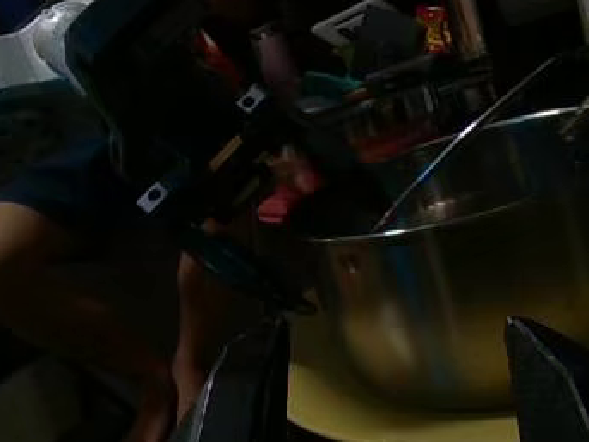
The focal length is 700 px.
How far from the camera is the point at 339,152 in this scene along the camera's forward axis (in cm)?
33.1

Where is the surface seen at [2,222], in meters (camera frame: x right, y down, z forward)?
(-0.426, 0.001, 1.053)

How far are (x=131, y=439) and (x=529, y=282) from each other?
111.6 cm

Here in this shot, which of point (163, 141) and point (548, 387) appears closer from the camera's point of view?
point (548, 387)

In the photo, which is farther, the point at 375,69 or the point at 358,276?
the point at 375,69

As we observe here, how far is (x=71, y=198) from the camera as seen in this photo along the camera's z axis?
1138mm

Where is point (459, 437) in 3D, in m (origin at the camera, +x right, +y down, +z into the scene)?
(0.050, 0.065, 0.206)

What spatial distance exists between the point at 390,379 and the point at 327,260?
4.9 centimetres

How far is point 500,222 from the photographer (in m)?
0.21

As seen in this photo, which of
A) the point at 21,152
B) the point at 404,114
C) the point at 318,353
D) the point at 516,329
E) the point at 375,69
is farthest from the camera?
the point at 375,69

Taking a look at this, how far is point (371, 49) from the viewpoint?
1.25 meters

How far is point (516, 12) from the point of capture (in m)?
0.82

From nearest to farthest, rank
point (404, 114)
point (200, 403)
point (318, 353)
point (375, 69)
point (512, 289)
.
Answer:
point (200, 403) < point (512, 289) < point (318, 353) < point (404, 114) < point (375, 69)

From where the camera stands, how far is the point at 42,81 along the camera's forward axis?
0.34 meters

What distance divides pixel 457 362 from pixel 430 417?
22 millimetres

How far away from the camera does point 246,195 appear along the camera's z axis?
309 mm

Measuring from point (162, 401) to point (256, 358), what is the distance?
47.25 inches

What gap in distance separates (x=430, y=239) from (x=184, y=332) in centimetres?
96.6

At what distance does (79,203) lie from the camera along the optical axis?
3.754ft

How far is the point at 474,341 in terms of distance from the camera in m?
0.23

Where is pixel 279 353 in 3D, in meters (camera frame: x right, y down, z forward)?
(-0.002, 0.018, 0.094)

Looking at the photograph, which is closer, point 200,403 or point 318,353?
point 200,403
